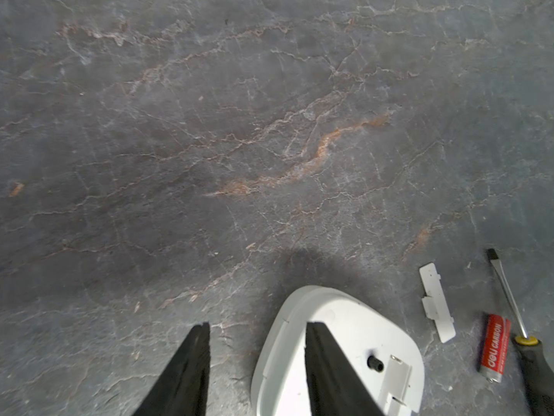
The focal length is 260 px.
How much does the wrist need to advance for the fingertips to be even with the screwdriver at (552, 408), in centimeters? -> 5.1
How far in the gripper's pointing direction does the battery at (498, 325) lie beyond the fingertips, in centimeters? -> 8.4
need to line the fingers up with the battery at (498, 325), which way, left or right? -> right
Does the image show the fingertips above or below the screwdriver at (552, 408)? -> above
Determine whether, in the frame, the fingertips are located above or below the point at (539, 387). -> above
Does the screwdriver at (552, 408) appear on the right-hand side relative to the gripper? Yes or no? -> yes
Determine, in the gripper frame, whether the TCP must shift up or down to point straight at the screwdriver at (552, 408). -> down
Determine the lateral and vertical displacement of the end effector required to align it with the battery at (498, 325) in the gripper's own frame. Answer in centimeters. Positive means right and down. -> 20.7, 10.2
